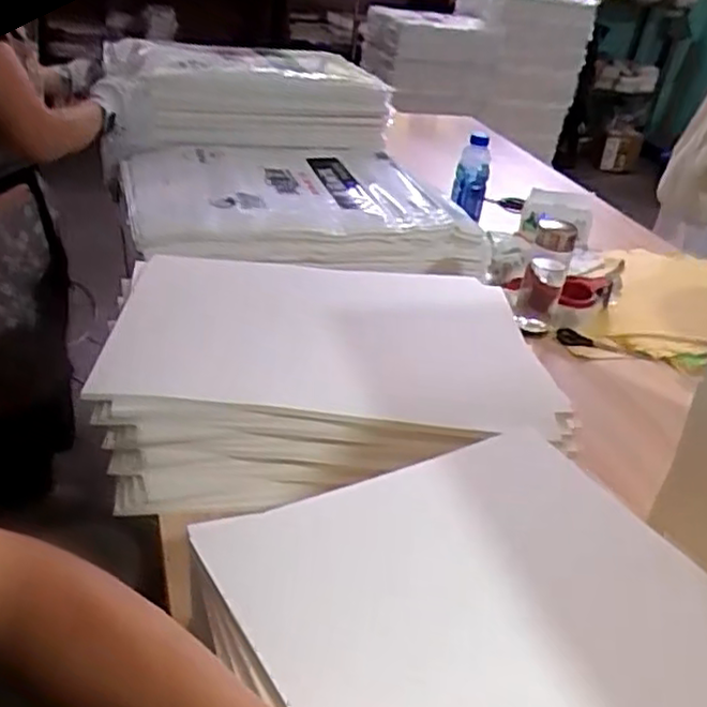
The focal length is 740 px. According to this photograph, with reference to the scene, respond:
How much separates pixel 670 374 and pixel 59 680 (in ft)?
3.41

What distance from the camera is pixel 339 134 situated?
1522 mm

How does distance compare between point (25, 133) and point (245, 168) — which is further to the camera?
point (245, 168)

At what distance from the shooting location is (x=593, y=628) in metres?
0.54

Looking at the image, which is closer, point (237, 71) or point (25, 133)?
point (25, 133)

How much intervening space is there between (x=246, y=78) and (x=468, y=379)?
965 millimetres

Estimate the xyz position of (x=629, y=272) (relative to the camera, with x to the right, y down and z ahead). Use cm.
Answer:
(53.9, -15.8, 144.2)

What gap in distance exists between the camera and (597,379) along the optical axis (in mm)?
1181

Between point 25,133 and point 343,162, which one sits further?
point 343,162

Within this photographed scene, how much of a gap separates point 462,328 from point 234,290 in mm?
336

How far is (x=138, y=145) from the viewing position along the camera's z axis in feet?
4.84

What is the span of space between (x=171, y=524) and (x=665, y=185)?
7.012 ft

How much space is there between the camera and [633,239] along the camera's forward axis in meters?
1.80

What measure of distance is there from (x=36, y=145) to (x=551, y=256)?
2.763ft

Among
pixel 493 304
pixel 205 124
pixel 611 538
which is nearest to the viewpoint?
pixel 611 538

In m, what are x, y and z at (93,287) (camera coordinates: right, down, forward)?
(-0.923, -0.234, 2.622)

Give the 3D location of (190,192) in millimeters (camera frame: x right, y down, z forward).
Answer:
(-297, -294, 1343)

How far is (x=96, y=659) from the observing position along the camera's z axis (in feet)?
1.28

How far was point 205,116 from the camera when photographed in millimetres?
1500

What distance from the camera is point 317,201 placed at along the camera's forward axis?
1.39 metres

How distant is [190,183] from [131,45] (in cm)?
51.9

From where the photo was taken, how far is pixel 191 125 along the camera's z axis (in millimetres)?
1525

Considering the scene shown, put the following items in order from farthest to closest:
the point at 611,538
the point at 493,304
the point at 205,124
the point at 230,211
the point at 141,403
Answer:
the point at 205,124
the point at 230,211
the point at 493,304
the point at 141,403
the point at 611,538
